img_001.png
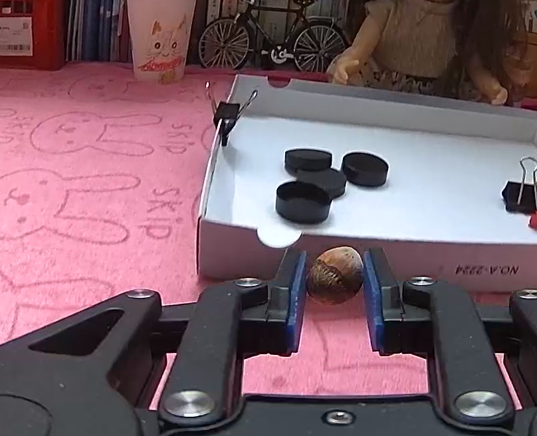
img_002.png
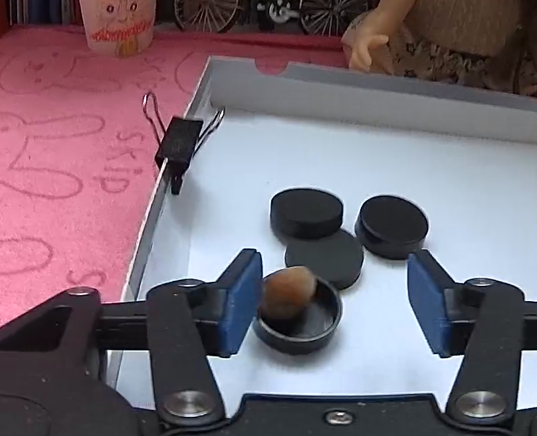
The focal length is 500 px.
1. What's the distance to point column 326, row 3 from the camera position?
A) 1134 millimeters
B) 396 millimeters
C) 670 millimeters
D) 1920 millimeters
B
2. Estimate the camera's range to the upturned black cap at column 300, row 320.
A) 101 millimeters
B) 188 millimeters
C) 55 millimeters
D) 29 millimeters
B
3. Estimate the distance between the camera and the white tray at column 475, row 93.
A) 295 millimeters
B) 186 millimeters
A
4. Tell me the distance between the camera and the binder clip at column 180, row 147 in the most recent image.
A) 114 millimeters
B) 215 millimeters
B
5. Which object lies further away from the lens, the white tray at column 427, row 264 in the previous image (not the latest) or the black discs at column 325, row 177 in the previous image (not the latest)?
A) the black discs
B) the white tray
A
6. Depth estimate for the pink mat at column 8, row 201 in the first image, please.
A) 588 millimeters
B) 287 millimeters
B
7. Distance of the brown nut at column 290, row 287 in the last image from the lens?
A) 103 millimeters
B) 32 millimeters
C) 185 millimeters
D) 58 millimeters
C
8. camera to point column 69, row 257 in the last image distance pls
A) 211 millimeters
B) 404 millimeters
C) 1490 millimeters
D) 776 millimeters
A
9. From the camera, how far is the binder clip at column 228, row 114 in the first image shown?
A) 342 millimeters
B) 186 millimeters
A
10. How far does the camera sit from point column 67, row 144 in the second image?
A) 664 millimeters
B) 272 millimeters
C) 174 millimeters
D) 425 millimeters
B
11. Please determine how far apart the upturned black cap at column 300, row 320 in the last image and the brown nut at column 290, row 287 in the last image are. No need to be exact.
14 millimeters
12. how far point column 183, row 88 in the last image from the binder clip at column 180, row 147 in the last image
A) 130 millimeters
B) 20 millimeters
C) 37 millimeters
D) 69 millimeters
A
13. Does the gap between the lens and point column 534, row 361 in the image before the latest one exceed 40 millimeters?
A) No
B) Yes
B
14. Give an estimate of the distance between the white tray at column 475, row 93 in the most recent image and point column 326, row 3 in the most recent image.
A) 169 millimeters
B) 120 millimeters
A
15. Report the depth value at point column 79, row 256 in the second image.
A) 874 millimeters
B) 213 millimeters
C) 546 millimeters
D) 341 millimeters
B
